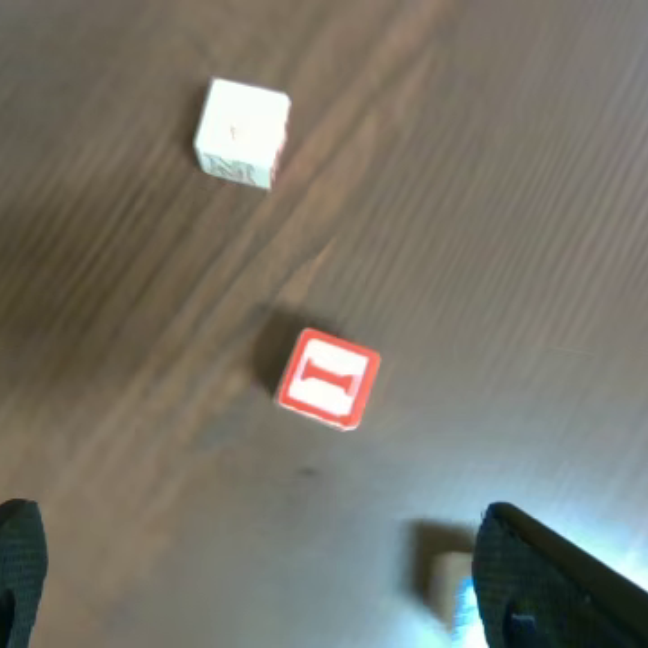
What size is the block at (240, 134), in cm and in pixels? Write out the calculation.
Physical span ~ 3.6 cm
Opposite edges: (230, 178), (253, 87)
Span in pixels = sqrt((253 - 230)**2 + (178 - 87)**2) = 94 px
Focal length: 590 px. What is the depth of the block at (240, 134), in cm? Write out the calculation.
Depth = focal length * physical span / span in pixels = 590 * 3.6 / 94 = 22.6 cm
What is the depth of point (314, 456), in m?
0.24
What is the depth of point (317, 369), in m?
0.21
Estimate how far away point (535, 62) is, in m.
0.26
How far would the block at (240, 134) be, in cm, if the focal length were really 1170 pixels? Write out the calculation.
Depth = focal length * physical span / span in pixels = 1170 * 3.6 / 94 = 44.8 cm
